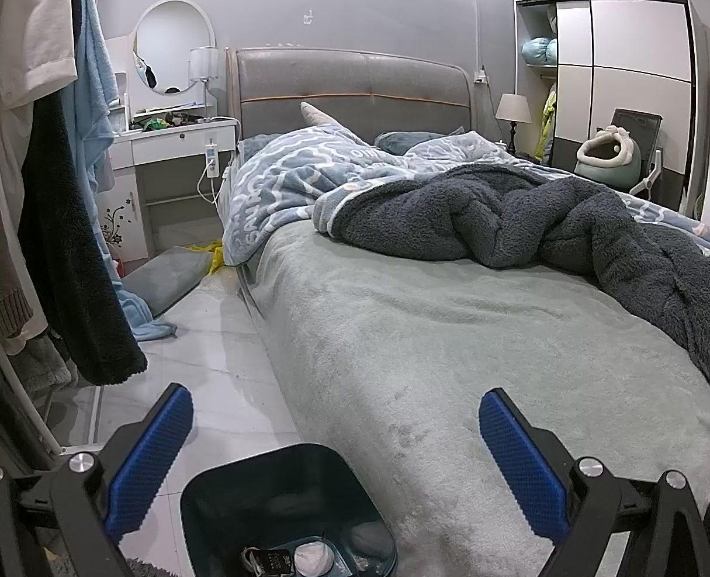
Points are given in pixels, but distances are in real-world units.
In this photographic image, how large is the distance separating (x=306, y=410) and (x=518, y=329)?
14.04 inches

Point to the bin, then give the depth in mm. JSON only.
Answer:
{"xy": [287, 535], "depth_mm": 514}

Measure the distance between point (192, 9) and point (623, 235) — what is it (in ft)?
6.746

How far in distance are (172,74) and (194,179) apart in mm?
592

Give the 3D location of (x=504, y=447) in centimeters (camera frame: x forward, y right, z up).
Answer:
(8.9, 4.3, -4.5)

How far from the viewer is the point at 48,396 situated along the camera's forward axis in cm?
69.7

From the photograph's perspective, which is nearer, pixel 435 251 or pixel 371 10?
pixel 435 251

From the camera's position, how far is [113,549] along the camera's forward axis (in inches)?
1.57

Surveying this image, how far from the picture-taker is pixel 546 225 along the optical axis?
1.789ft

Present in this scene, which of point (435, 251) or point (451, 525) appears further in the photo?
point (435, 251)

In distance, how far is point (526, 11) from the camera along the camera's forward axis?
2.006 m

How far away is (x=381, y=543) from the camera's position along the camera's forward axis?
38.9cm

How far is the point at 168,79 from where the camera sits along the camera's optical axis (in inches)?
55.98

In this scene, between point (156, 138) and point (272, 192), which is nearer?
point (272, 192)

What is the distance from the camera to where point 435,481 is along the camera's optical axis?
0.264 m

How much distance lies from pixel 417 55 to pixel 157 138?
164.8 cm

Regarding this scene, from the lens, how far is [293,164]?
1053mm

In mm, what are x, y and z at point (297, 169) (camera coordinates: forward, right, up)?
(861, -142, 299)
